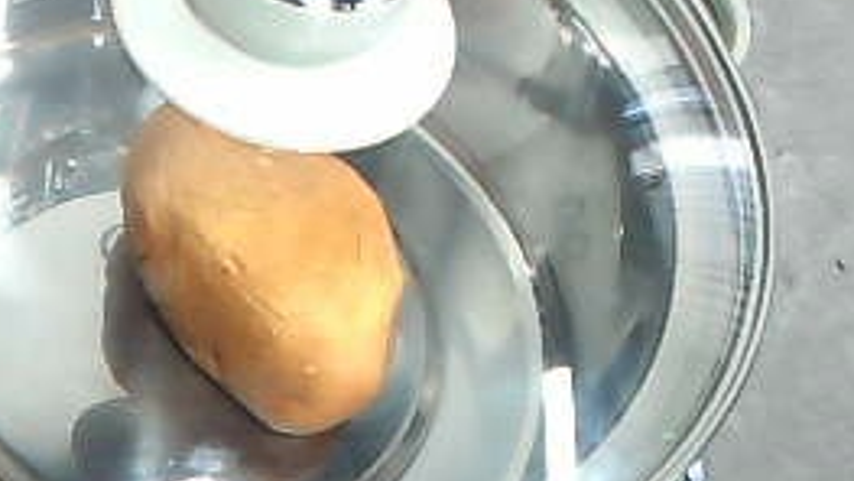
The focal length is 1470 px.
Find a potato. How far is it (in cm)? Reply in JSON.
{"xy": [267, 264], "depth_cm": 34.7}
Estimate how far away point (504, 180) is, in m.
0.439
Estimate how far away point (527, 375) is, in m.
0.414
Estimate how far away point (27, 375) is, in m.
0.382
